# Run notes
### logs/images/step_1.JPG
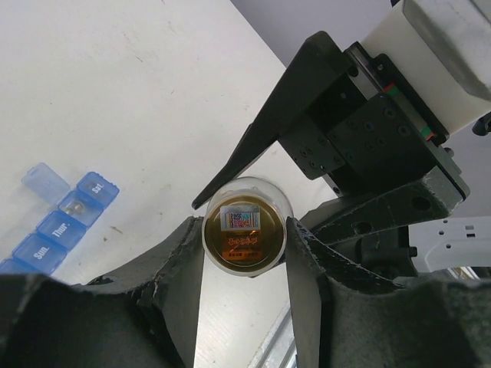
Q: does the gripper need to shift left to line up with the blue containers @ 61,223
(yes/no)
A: yes
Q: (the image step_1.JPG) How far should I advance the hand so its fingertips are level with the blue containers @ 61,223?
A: 8.0 centimeters
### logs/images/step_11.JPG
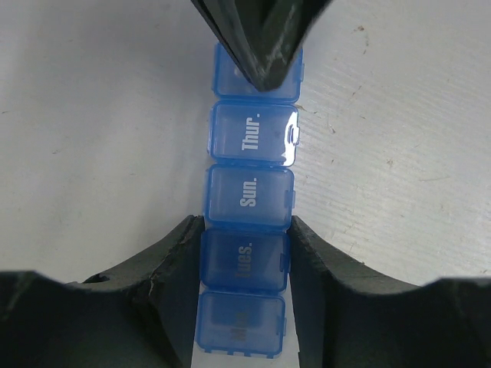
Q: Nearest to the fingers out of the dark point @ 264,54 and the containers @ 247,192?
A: the containers
